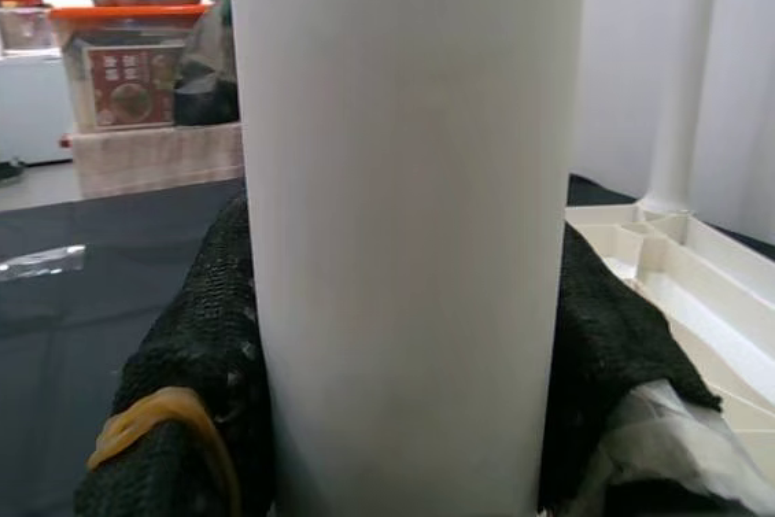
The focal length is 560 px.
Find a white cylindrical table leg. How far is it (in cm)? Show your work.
Position in the image: (406, 173)
Edges: (248, 187), (565, 187)
Size in the image = 565 - 248 = 317 px
Physical size ~ 3.4 cm
Distance = focal length * physical size / size in the image = 560 * 3.4 / 317 = 6.0 cm
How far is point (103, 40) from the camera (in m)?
1.14
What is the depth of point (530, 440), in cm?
6.1
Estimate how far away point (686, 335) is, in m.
0.36
